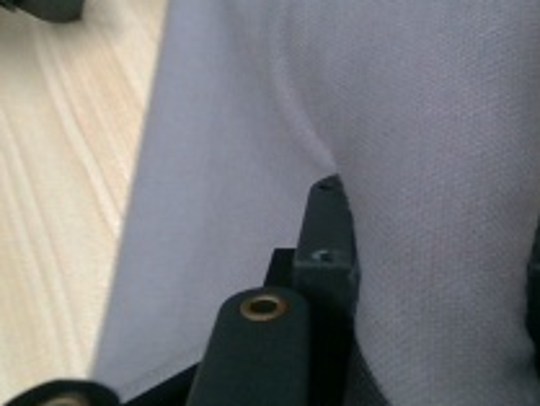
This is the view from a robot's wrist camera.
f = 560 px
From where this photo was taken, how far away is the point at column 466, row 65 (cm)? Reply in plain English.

Around 7.1 cm.

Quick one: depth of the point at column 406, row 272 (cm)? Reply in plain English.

Around 7.3 cm.

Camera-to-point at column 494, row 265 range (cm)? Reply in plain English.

7.1 cm.

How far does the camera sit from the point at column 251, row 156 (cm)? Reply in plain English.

Its depth is about 17.0 cm.

